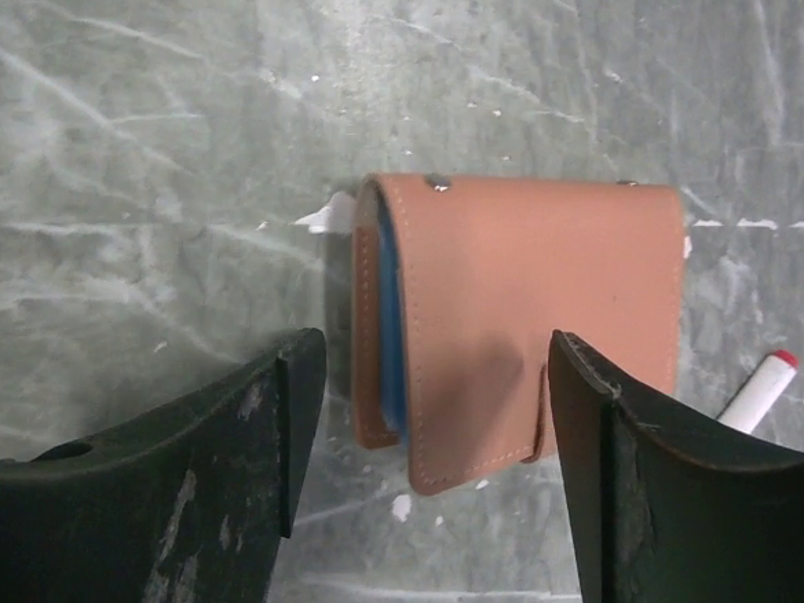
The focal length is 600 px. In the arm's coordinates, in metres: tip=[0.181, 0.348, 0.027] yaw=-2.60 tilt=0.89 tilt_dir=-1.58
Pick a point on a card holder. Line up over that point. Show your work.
Card holder: at (500, 259)
Spot straight below the gripper: (433, 344)
Offset right in the image ≈ 0.017 m
Offset up in the image ≈ 0.021 m
Image right, in the arm's axes = (cos(yaw), sin(yaw)) = (cos(-2.60), sin(-2.60)) = (-0.857, -0.516)
Image up, in the arm's axes = (-sin(yaw), cos(yaw)) = (0.516, -0.857)
Move = offset right × image right + offset up × image up = 0.017 × (-0.857, -0.516) + 0.021 × (0.516, -0.857) = (-0.004, -0.027) m
Target = tip + move = (0.181, 0.348) + (-0.004, -0.027) = (0.177, 0.321) m
Distance to move = √((-0.004)² + (-0.027)²) = 0.027 m
Lined up to begin with (within 0.02 m)? 0.027 ≥ 0.02, so no
